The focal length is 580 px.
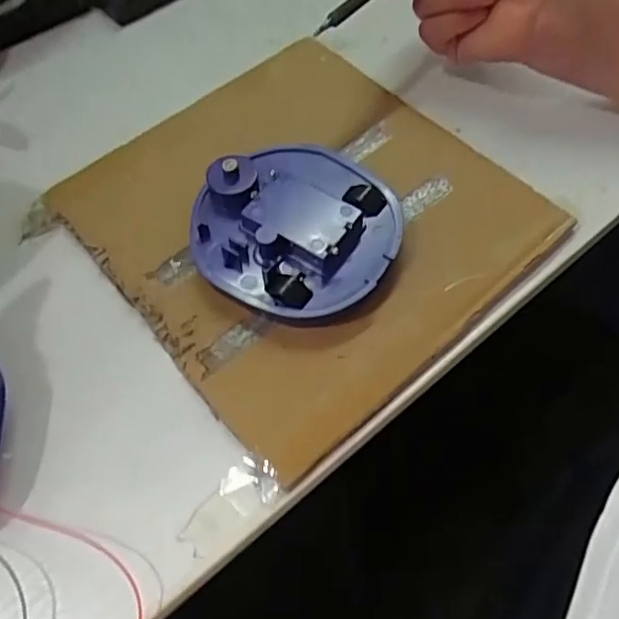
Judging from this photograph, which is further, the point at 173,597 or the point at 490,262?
the point at 490,262

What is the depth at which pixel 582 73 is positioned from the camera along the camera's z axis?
0.34m

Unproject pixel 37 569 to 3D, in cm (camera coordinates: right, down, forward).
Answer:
(-11.7, 11.1, 24.9)

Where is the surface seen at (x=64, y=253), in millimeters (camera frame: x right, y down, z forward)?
(-139, -32, 330)

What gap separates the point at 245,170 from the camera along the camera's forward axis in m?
0.31

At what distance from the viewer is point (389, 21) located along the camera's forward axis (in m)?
0.38

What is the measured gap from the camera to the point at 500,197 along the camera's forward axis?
335 mm

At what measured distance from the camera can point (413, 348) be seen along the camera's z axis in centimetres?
29.2

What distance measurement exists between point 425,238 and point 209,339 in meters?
0.13

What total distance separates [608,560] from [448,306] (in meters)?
0.15

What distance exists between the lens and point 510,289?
31.2 cm

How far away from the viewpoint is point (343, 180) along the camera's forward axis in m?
0.32

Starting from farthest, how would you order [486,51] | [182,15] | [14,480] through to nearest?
[182,15] > [486,51] > [14,480]

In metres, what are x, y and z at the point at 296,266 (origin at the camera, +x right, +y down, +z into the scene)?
(-0.007, -0.022, 0.297)

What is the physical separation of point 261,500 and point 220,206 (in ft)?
0.50

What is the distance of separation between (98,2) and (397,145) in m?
0.27

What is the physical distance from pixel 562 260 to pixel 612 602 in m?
0.17

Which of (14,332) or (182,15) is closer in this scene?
(14,332)

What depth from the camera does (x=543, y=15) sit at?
0.33m

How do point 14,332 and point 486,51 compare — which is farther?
point 486,51

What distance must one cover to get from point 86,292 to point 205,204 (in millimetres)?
82

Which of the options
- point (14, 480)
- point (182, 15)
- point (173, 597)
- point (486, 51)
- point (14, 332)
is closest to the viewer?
point (173, 597)

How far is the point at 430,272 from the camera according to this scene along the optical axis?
0.31 m
